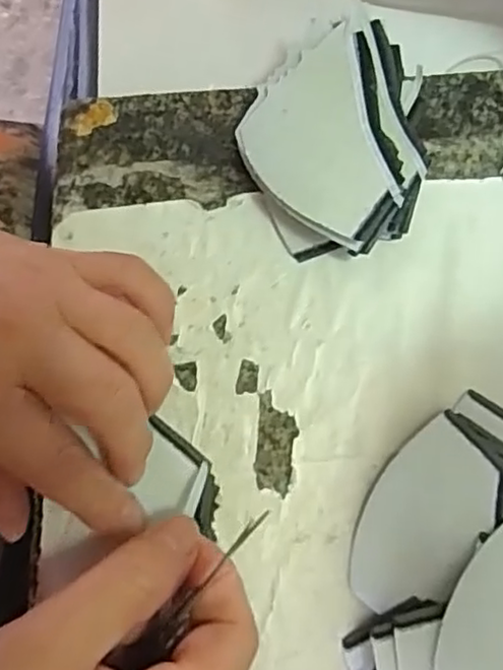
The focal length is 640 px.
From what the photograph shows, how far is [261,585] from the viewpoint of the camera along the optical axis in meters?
0.281

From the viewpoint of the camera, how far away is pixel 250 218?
0.963 ft

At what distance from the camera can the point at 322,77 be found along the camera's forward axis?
26.7cm

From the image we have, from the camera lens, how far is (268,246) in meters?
0.290

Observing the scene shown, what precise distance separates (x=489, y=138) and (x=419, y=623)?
7.83 inches

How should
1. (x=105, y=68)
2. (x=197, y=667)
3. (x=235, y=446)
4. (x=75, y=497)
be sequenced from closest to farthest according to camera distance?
1. (x=197, y=667)
2. (x=75, y=497)
3. (x=235, y=446)
4. (x=105, y=68)

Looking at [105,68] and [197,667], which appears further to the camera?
[105,68]

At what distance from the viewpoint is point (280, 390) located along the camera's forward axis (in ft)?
0.940

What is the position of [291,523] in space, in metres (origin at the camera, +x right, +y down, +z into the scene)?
(0.018, 0.069, 0.282)

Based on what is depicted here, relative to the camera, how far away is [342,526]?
0.917ft

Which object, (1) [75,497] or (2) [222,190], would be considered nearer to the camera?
(1) [75,497]

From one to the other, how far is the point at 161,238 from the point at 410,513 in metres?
0.155

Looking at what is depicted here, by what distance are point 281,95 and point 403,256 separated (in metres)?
0.090

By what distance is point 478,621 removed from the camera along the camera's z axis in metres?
0.254

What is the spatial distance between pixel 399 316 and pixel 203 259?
0.091 metres

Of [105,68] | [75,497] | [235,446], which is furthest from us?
[105,68]

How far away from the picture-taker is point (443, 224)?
282 mm

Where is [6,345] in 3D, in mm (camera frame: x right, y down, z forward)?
(-82, 0, 236)

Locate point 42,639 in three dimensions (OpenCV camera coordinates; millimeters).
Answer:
(-58, 81, 219)

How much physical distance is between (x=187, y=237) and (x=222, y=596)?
139mm

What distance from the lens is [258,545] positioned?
0.283 meters

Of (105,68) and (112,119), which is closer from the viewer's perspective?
(112,119)

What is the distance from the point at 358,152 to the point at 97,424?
144 mm
